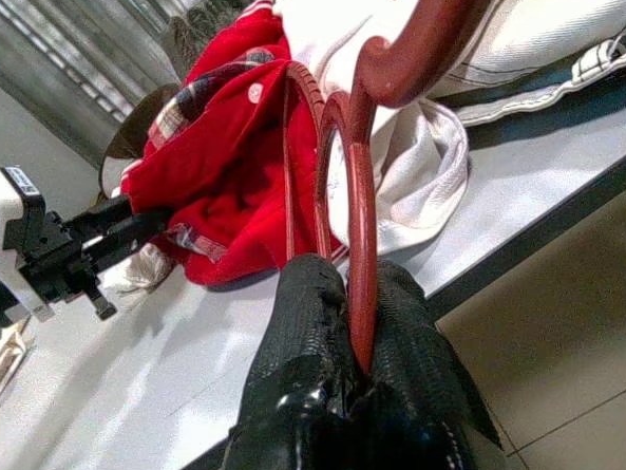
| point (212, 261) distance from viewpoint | 30.2 cm. |
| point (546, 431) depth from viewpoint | 78.8 cm. |
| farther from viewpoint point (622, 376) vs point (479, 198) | Point (622, 376). |
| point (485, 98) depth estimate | 22.0 cm. |
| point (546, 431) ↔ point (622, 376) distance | 16.7 cm. |
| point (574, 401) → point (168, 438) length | 81.9 cm. |
